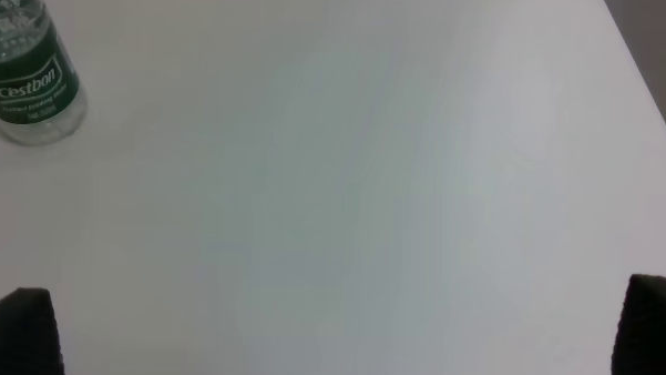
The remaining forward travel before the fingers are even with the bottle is 18.5 cm.
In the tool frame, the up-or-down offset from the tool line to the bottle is 0.6 cm up.
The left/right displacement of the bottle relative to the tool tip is 12.4 cm to the left.
